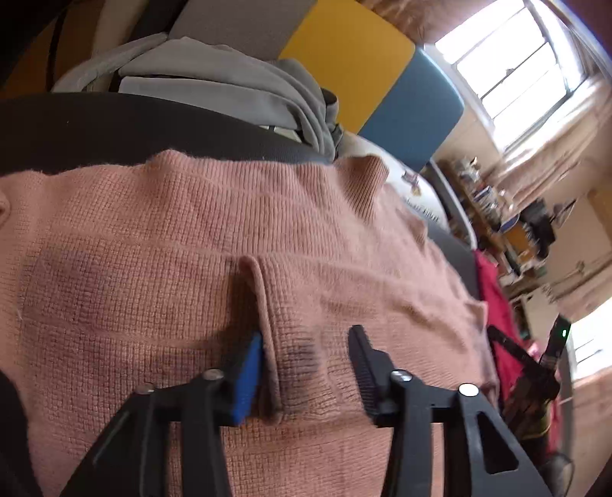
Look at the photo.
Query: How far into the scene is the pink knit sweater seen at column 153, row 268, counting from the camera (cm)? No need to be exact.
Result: 11
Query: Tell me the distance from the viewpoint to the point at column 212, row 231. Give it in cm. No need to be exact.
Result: 14
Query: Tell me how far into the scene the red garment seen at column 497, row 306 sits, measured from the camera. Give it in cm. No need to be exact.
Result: 48
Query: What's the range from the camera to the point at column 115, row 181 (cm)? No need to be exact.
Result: 12
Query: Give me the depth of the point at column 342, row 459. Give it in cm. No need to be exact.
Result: 11
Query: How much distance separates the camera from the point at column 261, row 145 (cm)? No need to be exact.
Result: 24
